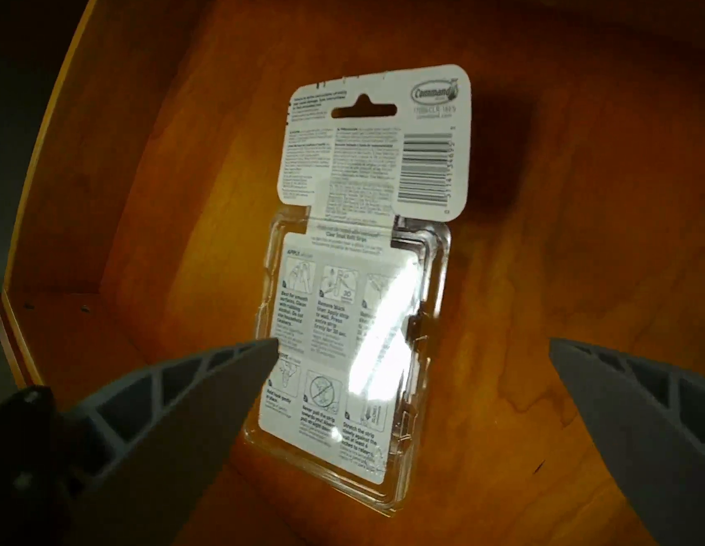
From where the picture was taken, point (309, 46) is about 22 centimetres away.
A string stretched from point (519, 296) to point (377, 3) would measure 17 centimetres.
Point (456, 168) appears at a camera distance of 14 centimetres.
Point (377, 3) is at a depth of 20 centimetres.
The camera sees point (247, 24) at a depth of 26 centimetres.
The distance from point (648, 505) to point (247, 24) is 31 centimetres.
